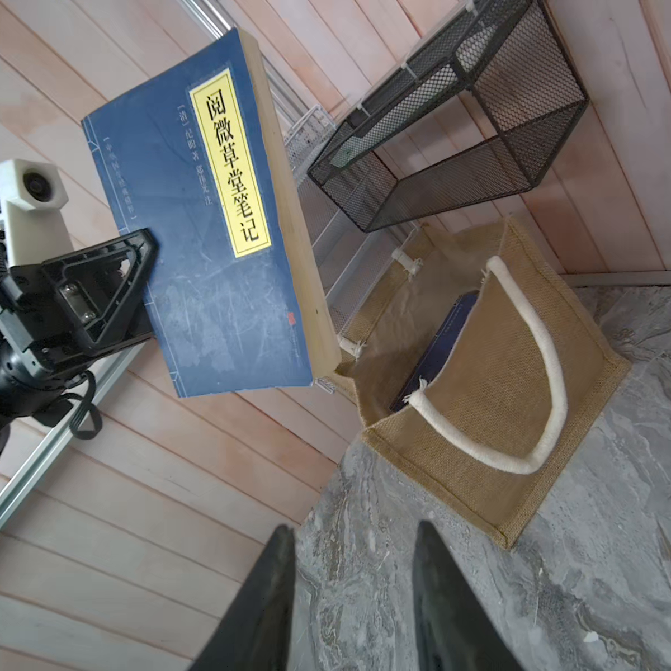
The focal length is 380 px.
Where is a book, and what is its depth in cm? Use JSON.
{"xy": [189, 157], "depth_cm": 21.3}
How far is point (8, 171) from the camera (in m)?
0.242
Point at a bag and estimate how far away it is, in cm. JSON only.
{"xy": [532, 373], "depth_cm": 39.9}
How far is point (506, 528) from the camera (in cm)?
43.1
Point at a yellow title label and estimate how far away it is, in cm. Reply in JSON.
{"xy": [216, 103], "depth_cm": 20.0}
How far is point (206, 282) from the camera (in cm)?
23.0
